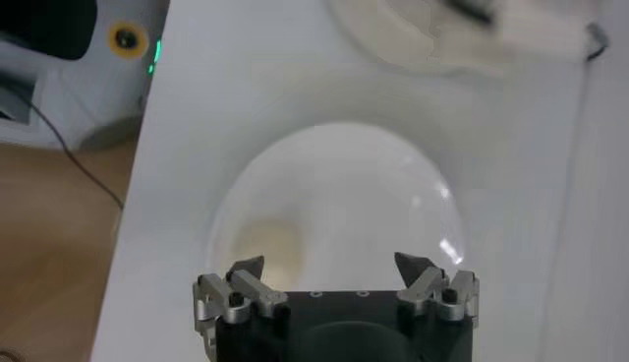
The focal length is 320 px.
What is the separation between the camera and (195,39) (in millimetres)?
352

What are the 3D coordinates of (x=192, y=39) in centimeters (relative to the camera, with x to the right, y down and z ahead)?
(-13.6, -16.0, 35.1)

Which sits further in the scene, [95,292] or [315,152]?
[95,292]

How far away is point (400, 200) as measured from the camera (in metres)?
0.404

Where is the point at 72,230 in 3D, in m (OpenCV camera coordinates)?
(-0.689, 0.123, 0.902)

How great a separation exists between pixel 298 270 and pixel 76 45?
31.04 inches

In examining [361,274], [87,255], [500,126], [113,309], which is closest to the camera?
[113,309]

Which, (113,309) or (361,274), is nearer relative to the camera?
(113,309)

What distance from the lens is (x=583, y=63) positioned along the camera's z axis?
19.40 inches

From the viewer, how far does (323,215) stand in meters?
0.384

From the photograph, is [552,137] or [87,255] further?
[87,255]

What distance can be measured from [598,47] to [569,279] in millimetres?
360

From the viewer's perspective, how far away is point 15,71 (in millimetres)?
743

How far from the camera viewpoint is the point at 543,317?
47.7 cm

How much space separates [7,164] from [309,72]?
3.121ft

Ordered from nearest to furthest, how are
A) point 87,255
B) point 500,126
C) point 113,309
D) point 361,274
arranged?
point 113,309 → point 361,274 → point 500,126 → point 87,255

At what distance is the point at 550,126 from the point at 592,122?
80 millimetres

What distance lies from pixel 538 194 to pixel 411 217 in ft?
0.710

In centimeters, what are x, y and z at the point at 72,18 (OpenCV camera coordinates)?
(-56.0, -38.5, 73.3)

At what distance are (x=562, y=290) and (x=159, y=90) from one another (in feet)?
2.008

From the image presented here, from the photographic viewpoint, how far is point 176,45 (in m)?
0.346

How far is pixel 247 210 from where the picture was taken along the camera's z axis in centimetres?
35.5

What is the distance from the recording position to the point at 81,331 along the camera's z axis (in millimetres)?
912
